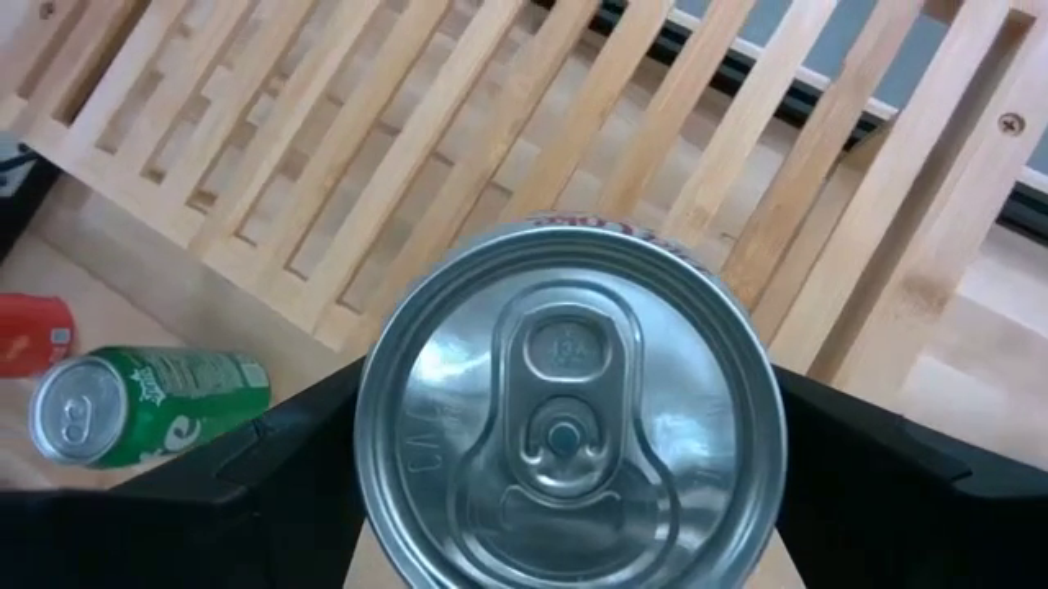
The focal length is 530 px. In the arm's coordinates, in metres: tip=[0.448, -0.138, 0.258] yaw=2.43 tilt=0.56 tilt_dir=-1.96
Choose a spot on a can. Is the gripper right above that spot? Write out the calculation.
Can: pixel (569, 436)
Where the gripper would land: (571, 380)
Error right in the image: about 0.003 m
Error up in the image: about -0.007 m
Image right, in the arm's axes = (cos(yaw), sin(yaw)) = (cos(2.43), sin(2.43)) = (-0.757, 0.653)
Image up, in the arm's axes = (-sin(yaw), cos(yaw)) = (-0.653, -0.757)
Move = error right * image right + error up * image up = 0.003 * (-0.757, 0.653) + (-0.007) * (-0.653, -0.757) = (0.002, 0.007) m
Target = tip + move = (0.448, -0.138) + (0.002, 0.007) = (0.450, -0.131) m
Length of the move = sqrt(0.002^2 + 0.007^2) = 0.007 m
Lined up (within 0.02 m)? 0.007 < 0.02, so yes
